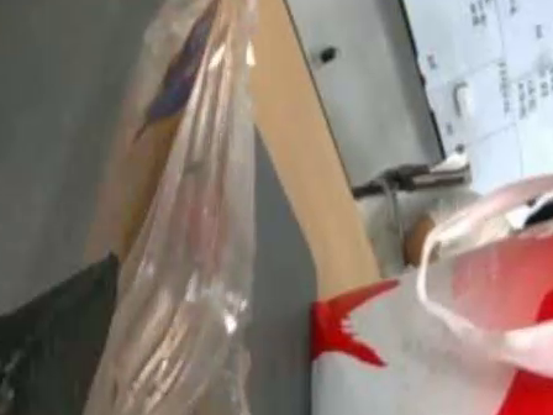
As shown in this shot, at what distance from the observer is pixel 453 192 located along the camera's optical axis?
256.6 cm

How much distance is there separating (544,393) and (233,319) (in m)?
0.169

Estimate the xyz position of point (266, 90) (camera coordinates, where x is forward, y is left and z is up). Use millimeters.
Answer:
(562, 9, 79)

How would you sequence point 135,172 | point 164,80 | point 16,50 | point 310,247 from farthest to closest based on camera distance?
point 310,247 > point 164,80 > point 135,172 > point 16,50

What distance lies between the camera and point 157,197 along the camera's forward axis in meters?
0.302

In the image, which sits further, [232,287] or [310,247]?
[310,247]

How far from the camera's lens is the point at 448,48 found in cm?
323.7

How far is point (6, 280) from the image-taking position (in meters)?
0.207

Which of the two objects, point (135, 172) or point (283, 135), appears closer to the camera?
point (135, 172)

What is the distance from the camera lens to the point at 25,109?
0.786 ft

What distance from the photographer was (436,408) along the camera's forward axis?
348 millimetres

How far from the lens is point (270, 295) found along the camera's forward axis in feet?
1.445

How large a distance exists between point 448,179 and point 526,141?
1046mm

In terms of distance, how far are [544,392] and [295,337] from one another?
0.207m

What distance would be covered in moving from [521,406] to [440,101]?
3218mm

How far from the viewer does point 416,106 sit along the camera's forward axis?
373.2 centimetres

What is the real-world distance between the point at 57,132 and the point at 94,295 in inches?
6.24

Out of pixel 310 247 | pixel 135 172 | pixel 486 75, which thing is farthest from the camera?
pixel 486 75

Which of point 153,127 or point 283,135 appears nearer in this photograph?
point 153,127

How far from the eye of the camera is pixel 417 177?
8.537ft

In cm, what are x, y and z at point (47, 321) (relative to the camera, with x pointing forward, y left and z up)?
(9.4, 3.6, -1.3)

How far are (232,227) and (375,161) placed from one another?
368.3 cm

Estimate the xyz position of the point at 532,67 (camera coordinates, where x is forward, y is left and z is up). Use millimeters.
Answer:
(3100, -1315, 537)
